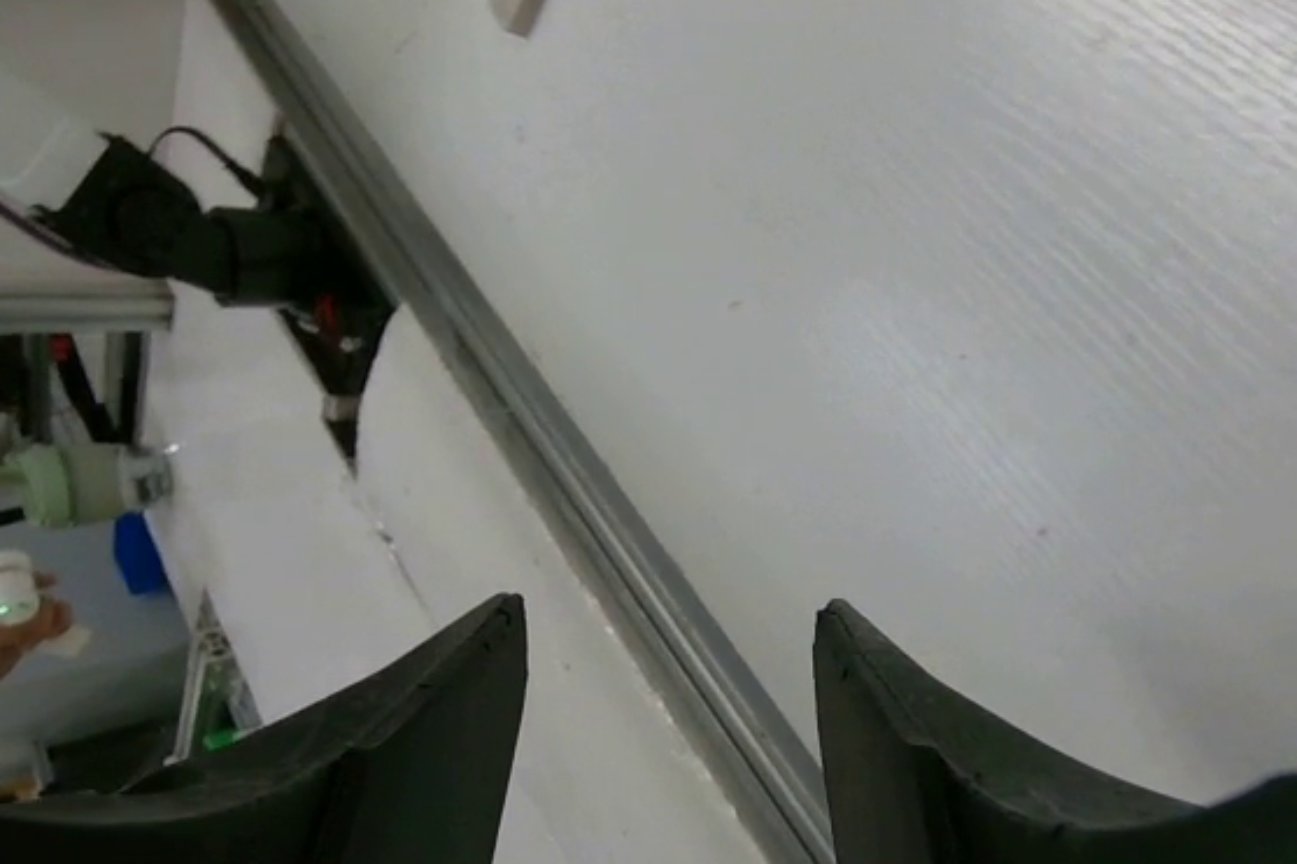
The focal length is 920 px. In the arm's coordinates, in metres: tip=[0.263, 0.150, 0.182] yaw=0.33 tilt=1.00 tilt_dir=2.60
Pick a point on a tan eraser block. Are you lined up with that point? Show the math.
Tan eraser block: pixel (520, 5)
Going straight down, the gripper lands at: (1092, 498)
Error right in the image ≈ -0.265 m
Error up in the image ≈ 0.193 m
Image right, in the arm's axes = (cos(yaw), sin(yaw)) = (cos(0.33), sin(0.33)) = (0.946, 0.324)
Image up, in the arm's axes = (-sin(yaw), cos(yaw)) = (-0.324, 0.946)
Move = error right * image right + error up * image up = -0.265 * (0.946, 0.324) + 0.193 * (-0.324, 0.946) = (-0.313, 0.097) m
New position = tip + move = (0.263, 0.150) + (-0.313, 0.097) = (-0.050, 0.247) m
Distance to move = sqrt((-0.313)^2 + 0.097^2) = 0.328 m
Lined up (within 0.02 m)? 0.328 >= 0.02, so no
